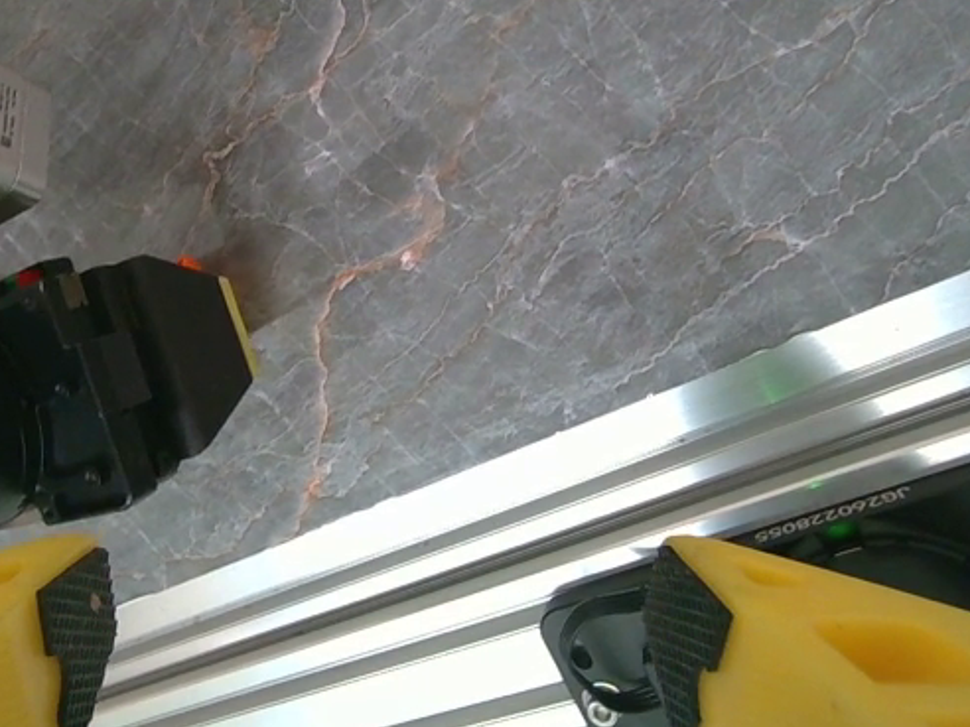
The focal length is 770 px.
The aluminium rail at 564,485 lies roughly 18.0 cm from the fingertips.
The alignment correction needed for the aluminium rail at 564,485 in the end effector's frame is 6.3 cm to the right and 10.3 cm down.
